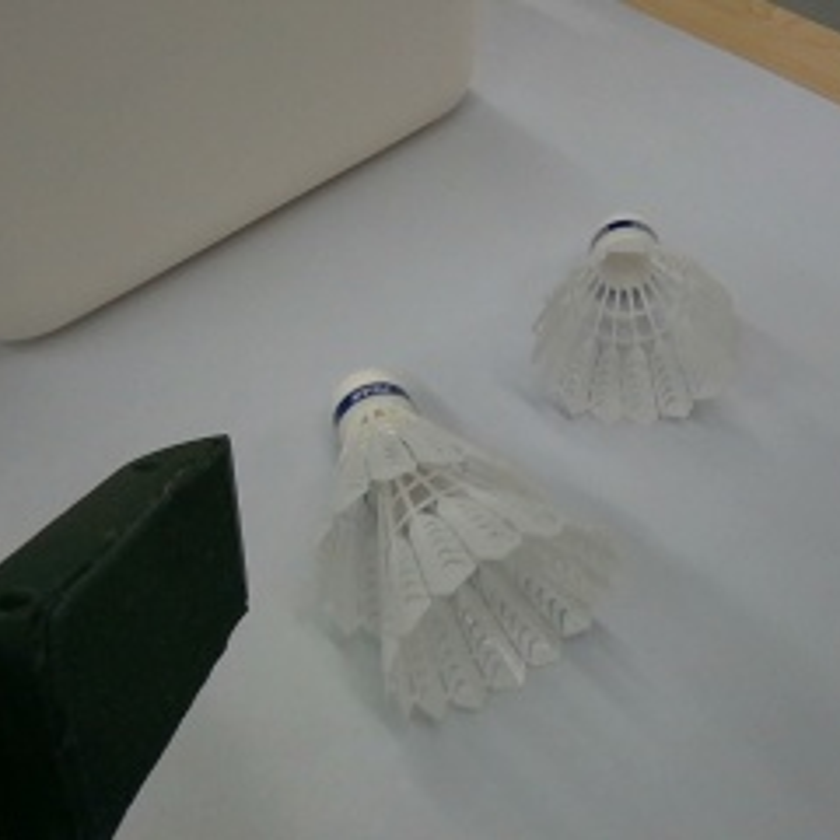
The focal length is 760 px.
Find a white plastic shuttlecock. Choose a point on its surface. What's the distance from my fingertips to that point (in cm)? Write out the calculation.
Where the fingertips would meet: at (570, 463), depth ≈ 11.2 cm
White plastic shuttlecock: at (638, 323), depth ≈ 25.6 cm
Forward = object depth - fingertip depth = 25.6 - 11.2 = 14.4 cm
Right of the fingertips ≈ 3.4 cm
Down from the fingertips ≈ -3.8 cm
Total distance = √(forward² + right² + down²) = √(14.4² + 3.4² + (-3.8)²) = 15.3 cm
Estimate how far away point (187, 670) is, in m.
0.081
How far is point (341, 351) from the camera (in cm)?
27.1
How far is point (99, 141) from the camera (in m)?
0.235
